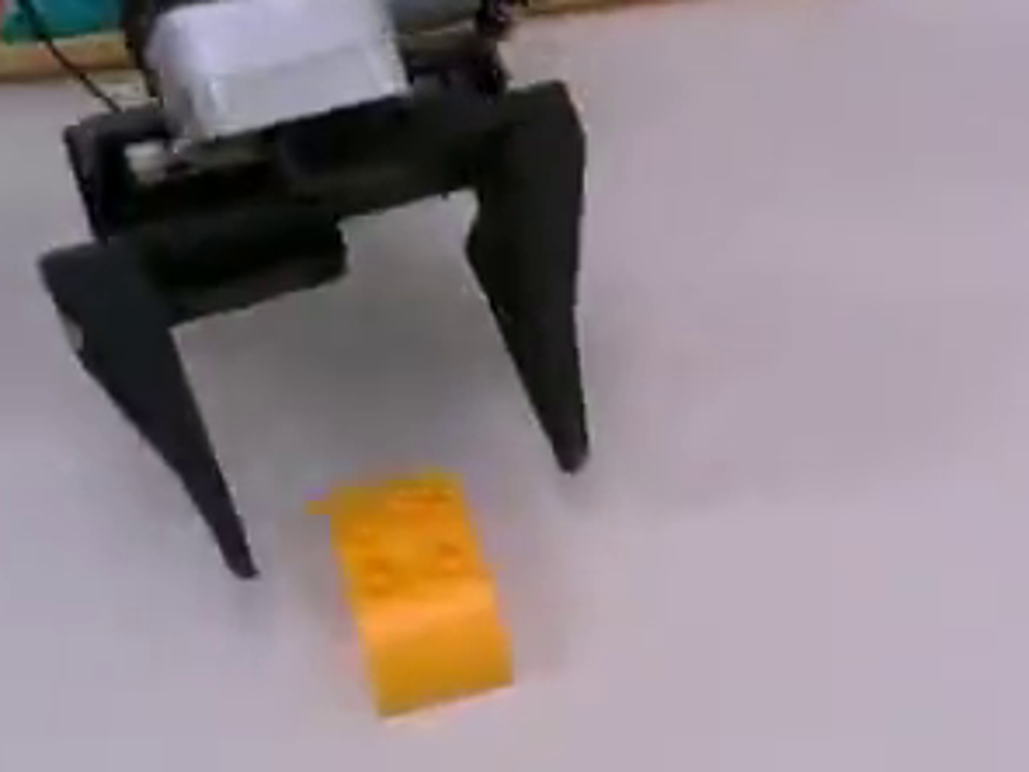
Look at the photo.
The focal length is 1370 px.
The object referred to as the orange-yellow block located at (x=425, y=596) is roughly 53 mm long.
The camera is separated from the orange-yellow block located at (x=425, y=596) by 305 mm.
The orange-yellow block located at (x=425, y=596) is approximately 30 mm in width.
